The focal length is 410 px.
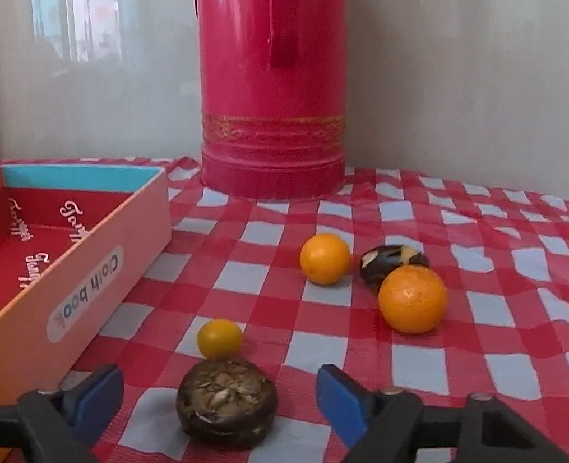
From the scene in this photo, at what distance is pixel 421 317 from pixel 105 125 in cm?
51.4

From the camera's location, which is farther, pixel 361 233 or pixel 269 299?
pixel 361 233

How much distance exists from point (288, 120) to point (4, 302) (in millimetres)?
274

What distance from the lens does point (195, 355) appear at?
0.203 meters

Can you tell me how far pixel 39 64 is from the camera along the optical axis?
1.717ft

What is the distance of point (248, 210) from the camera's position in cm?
36.8

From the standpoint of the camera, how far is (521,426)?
0.074 metres

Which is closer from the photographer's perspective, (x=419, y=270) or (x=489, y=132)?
(x=419, y=270)

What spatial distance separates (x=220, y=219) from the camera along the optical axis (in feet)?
1.154

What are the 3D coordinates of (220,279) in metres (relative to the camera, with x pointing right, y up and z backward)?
(-0.042, -0.031, -0.270)

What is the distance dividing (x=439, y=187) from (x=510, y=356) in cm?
28.0

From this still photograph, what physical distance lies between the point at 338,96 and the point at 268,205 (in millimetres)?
126

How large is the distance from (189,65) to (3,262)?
1.138 ft

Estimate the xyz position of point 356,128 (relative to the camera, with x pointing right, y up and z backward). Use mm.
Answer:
(91, 128, -505)

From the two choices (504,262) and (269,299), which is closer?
(269,299)

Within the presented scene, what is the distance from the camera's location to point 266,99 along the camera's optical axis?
0.356 m

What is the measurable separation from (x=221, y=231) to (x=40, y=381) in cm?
19.7

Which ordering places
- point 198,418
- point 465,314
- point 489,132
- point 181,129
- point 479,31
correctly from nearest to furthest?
1. point 198,418
2. point 465,314
3. point 479,31
4. point 489,132
5. point 181,129

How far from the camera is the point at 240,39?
33.7 centimetres

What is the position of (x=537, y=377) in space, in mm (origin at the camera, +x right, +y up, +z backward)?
(143, -74, -189)

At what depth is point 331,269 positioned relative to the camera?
257mm

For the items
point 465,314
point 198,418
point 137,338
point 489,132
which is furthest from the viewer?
point 489,132

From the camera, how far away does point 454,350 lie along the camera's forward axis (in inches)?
8.37
